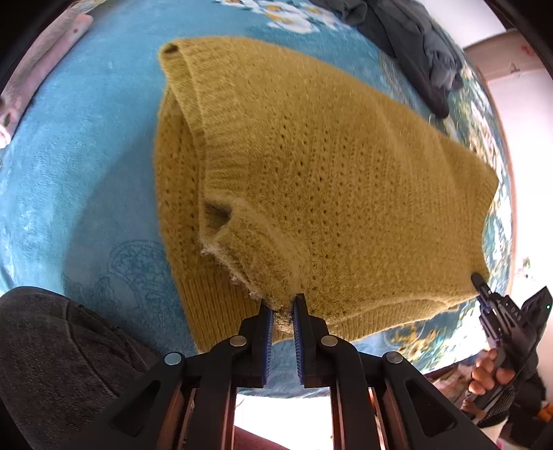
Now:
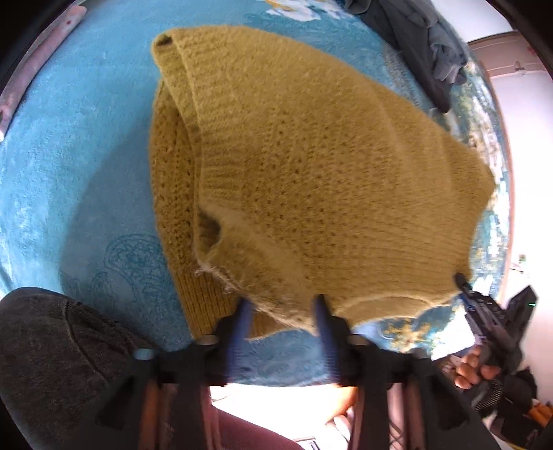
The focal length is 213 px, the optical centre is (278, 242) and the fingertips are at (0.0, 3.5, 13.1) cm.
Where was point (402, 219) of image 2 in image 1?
[406, 220]
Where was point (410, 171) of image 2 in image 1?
[411, 172]
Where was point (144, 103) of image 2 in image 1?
[149, 114]
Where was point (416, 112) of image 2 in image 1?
[414, 114]
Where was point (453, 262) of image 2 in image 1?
[468, 262]
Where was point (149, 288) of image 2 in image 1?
[152, 294]
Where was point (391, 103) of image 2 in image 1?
[389, 107]
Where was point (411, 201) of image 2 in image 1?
[415, 202]
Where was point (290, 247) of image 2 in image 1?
[297, 245]
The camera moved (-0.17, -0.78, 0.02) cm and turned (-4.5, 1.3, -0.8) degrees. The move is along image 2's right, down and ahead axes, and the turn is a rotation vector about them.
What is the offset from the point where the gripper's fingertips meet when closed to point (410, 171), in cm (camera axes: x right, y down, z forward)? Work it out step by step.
Same point in image 1: (411, 172)
Lens distortion: too large to triangulate
Depth ~ 17.9 cm
Right of the camera ~ 13.5 cm
Down from the camera ~ -7.2 cm
From the fingertips = (right, down, depth) - fingertips = (13.5, -7.2, 17.9) - (0.0, 3.5, 13.1) = (13.5, -10.7, 4.8) cm
Between the fingers? no
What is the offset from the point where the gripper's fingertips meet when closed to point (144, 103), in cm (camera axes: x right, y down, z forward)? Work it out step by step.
Same point in image 1: (149, 114)
Lens distortion: too large to triangulate
Depth ~ 12.5 cm
Right of the camera ~ -11.4 cm
Down from the camera ~ -11.8 cm
From the fingertips = (right, down, depth) - fingertips = (-11.4, -11.8, 12.5) - (0.0, 3.5, 13.1) = (-11.4, -15.3, -0.6) cm
Between the fingers? no
